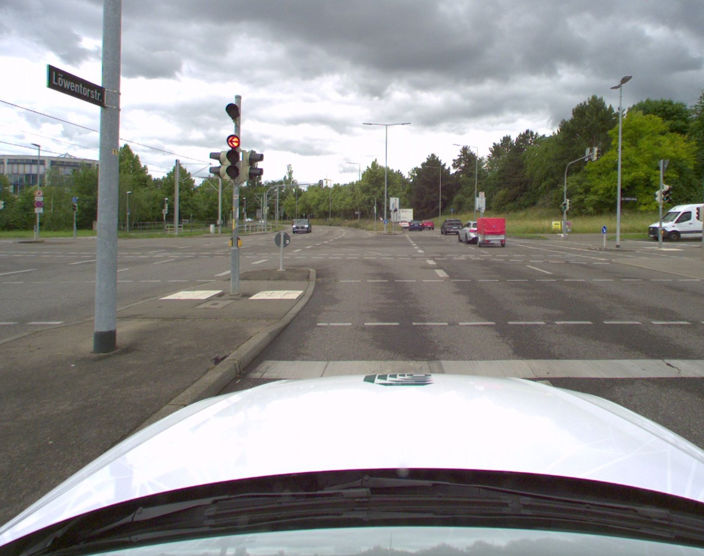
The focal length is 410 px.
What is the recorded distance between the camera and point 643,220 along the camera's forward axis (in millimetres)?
35679

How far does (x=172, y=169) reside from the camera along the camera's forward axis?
72327 millimetres

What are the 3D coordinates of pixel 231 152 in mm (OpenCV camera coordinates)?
(-2335, -2424, 8090)

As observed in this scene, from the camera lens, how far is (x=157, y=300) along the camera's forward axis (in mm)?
8190

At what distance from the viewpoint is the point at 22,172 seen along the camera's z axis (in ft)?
240

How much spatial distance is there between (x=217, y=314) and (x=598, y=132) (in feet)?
195

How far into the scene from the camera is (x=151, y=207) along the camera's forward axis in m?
64.6

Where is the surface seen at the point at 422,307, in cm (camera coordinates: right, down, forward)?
(123, 48, 717)

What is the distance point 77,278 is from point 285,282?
20.7ft

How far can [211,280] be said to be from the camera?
10943 mm

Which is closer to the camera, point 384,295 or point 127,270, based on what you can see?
point 384,295

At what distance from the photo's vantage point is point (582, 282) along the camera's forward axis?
9.20 m

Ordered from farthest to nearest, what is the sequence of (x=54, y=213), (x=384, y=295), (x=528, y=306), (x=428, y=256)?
1. (x=54, y=213)
2. (x=428, y=256)
3. (x=384, y=295)
4. (x=528, y=306)

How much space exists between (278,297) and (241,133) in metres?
3.30

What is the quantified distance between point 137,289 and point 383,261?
7694 millimetres

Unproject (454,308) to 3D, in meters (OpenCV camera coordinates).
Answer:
(1.75, 0.49, 6.98)

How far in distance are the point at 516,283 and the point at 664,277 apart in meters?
4.07

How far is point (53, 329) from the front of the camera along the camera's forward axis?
233 inches

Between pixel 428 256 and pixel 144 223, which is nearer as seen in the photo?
pixel 428 256

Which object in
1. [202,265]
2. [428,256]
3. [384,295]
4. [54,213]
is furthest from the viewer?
[54,213]

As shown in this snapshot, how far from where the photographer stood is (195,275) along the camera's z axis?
12062 millimetres

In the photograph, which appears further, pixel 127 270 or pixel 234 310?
pixel 127 270

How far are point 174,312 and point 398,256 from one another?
35.9ft
